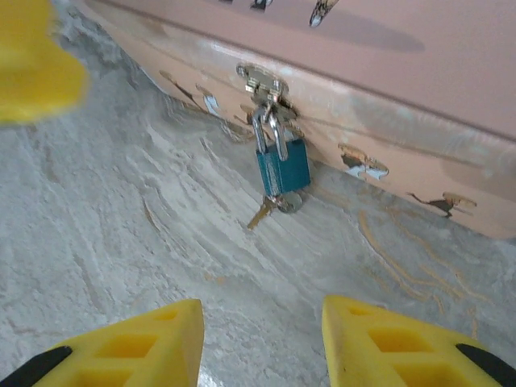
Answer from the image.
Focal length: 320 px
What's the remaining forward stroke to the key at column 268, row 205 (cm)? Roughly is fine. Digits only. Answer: 9
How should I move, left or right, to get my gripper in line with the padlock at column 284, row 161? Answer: right
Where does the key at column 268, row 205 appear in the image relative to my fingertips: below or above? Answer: above
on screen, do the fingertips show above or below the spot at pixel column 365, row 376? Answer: above
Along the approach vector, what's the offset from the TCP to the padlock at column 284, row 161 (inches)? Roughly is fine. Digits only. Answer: 3
